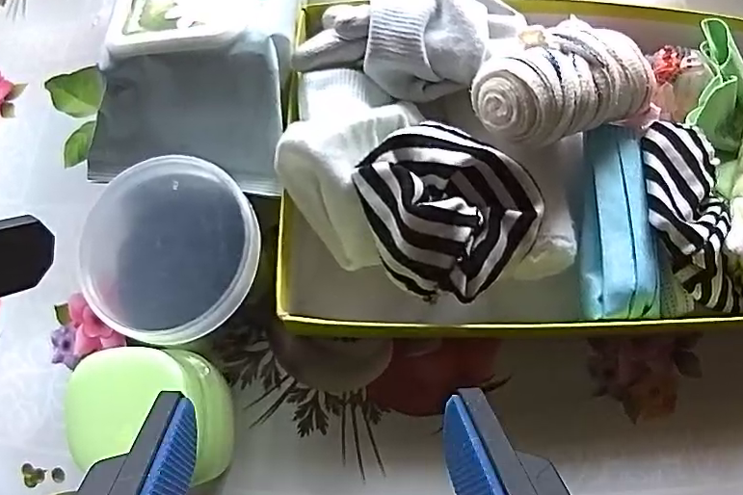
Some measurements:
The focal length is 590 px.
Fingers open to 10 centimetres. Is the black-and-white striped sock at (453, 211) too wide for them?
no
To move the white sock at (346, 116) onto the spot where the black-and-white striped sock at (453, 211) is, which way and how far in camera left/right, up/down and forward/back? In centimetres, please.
3.5 centimetres right, 3.8 centimetres down and 2.6 centimetres back
